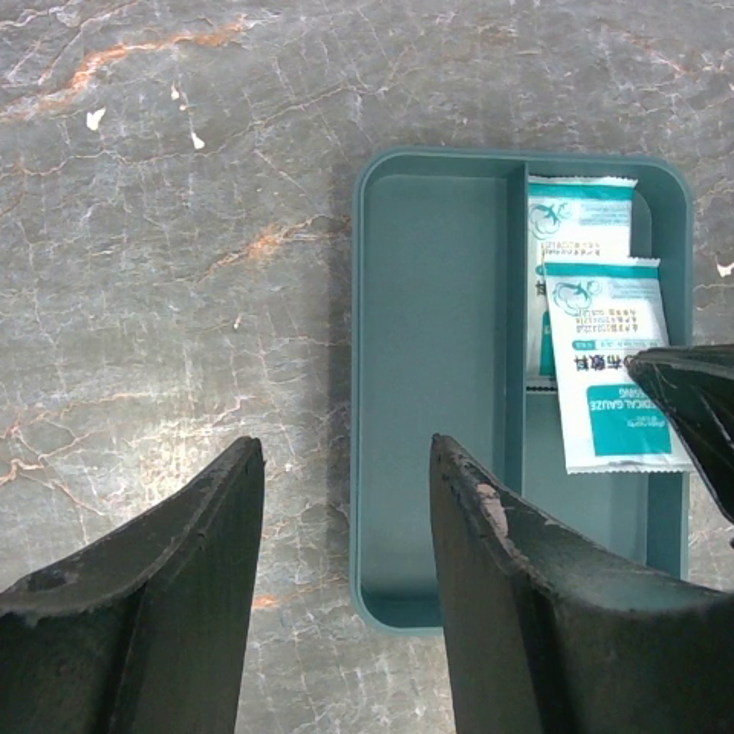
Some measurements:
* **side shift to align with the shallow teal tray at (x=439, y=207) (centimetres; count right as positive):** 4
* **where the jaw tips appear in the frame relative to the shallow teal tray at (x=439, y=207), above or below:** below
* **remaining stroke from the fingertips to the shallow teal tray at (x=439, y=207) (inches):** 7
